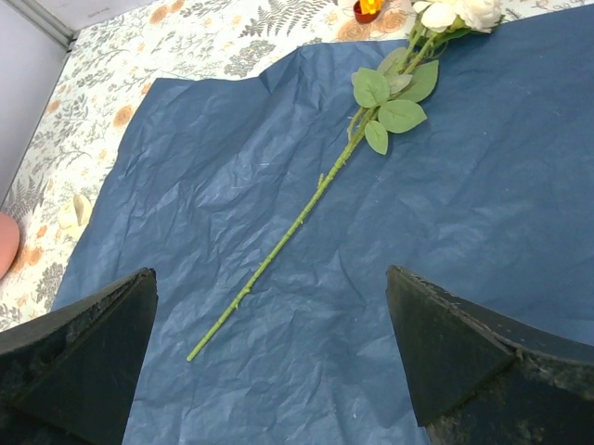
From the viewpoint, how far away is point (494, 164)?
0.32 metres

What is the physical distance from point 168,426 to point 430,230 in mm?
289

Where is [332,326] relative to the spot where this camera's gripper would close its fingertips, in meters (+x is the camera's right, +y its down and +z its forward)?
(0.038, 0.064, 0.175)

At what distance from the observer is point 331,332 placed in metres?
0.32

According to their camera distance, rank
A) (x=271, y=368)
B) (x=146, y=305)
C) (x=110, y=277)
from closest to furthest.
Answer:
(x=146, y=305) → (x=271, y=368) → (x=110, y=277)

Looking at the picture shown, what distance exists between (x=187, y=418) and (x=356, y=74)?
1.160 ft

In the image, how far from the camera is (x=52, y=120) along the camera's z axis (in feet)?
2.27

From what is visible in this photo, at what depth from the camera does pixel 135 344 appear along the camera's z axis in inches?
4.83

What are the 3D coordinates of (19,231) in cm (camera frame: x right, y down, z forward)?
(-42.7, 1.4, 58.6)

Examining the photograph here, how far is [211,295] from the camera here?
0.39 m

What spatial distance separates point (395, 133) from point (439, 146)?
0.136ft

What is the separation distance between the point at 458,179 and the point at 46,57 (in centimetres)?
82.0

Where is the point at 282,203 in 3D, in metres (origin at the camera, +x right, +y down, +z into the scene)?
(-0.015, -0.018, 0.392)

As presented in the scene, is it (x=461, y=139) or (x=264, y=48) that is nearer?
(x=461, y=139)

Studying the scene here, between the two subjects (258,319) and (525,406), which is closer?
(525,406)

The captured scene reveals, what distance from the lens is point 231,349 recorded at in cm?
35.8

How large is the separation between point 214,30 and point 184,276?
14.39 inches

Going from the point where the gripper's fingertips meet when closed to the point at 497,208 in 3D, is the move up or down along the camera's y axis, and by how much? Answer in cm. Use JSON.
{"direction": "up", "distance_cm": 3.1}

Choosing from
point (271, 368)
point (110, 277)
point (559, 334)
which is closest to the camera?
point (559, 334)

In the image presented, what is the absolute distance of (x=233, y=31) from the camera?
0.54 metres

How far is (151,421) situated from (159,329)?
0.281 feet

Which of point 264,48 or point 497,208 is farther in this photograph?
point 264,48

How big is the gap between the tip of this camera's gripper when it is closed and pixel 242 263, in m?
0.24

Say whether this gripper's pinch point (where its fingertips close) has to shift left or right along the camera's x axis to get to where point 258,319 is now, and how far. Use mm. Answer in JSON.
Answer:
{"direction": "left", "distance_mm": 25}

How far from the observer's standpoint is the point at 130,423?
37.6cm

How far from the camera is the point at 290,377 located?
0.32 m

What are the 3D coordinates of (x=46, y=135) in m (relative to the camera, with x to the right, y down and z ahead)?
(-0.441, -0.153, 0.679)
